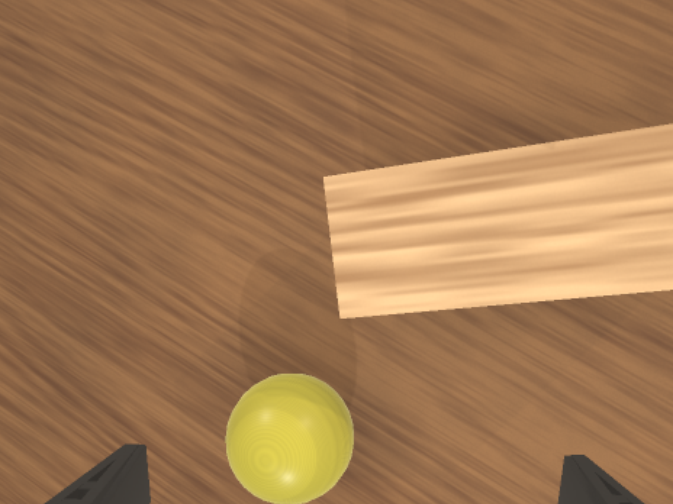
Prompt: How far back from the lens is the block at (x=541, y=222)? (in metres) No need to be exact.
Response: Maybe 0.19 metres.

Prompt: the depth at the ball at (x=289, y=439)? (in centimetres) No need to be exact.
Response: 23 centimetres or so.

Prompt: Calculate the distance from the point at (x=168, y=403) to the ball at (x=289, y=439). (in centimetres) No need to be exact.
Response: It comes to 10 centimetres.

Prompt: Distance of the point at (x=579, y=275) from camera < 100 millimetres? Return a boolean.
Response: False

